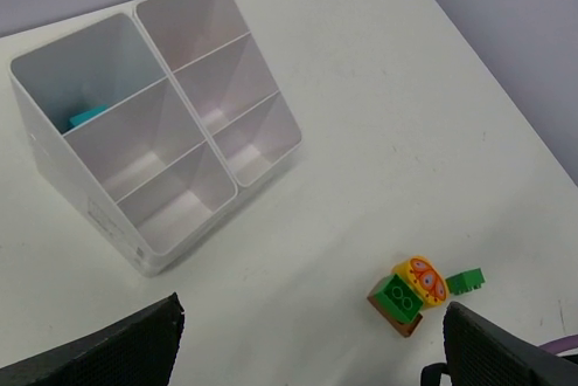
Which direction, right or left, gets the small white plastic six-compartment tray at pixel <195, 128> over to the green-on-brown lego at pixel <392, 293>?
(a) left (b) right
b
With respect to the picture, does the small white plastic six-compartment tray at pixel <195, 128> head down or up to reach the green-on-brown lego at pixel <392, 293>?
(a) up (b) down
b
